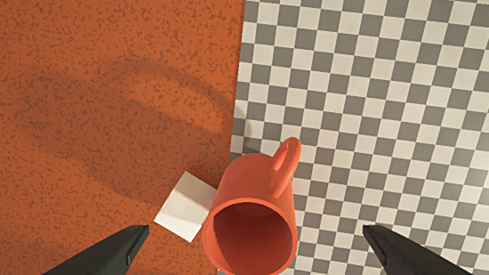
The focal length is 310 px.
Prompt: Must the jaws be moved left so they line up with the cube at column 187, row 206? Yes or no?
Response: yes

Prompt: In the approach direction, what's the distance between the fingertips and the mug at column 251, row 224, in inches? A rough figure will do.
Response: Close to 5 in.

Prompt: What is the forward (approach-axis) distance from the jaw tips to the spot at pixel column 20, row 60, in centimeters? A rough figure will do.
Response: About 15 cm.

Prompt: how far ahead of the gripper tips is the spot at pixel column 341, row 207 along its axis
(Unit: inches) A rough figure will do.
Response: 5 in ahead.

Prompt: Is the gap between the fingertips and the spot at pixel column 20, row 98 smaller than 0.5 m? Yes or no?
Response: yes

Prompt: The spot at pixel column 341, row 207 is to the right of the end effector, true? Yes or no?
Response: yes

